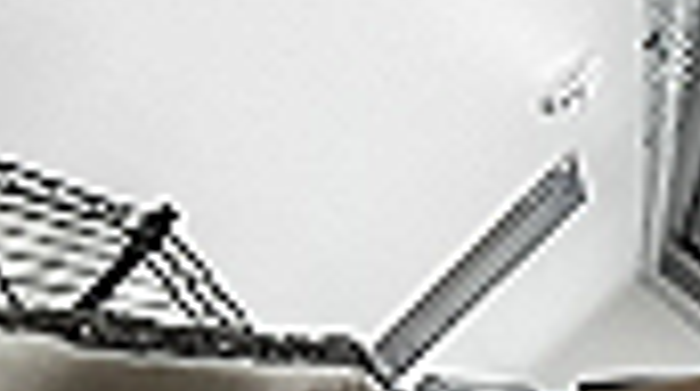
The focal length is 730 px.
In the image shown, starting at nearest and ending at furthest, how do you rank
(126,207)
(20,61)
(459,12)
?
(20,61) < (126,207) < (459,12)

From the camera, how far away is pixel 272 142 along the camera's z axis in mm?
933

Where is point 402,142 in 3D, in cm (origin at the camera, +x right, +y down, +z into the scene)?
(7.9, -8.0, 117.0)

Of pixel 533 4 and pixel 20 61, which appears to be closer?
pixel 20 61

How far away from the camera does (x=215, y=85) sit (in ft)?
2.604

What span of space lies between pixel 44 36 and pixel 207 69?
7.87 inches

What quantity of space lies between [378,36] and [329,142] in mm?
160

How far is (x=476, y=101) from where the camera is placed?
126.1 cm

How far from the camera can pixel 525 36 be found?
1228mm

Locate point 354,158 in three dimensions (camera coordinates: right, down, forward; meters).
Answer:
(0.004, -0.053, 1.105)

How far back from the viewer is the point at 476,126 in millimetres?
1318

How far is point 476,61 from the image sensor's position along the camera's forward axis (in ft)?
3.829

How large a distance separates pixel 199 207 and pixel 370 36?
0.981ft

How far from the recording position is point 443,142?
4.180 ft

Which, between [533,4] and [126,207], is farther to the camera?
[533,4]

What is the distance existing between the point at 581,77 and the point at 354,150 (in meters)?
0.619

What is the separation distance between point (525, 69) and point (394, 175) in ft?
0.962

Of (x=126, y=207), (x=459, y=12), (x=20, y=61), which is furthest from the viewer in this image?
(x=459, y=12)

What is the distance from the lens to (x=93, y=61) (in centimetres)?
65.3

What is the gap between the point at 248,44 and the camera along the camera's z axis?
789 millimetres

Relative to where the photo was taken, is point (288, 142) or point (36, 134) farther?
point (288, 142)

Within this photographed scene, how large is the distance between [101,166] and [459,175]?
81.1 cm

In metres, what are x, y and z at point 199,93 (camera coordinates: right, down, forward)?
(-0.162, -0.108, 0.782)
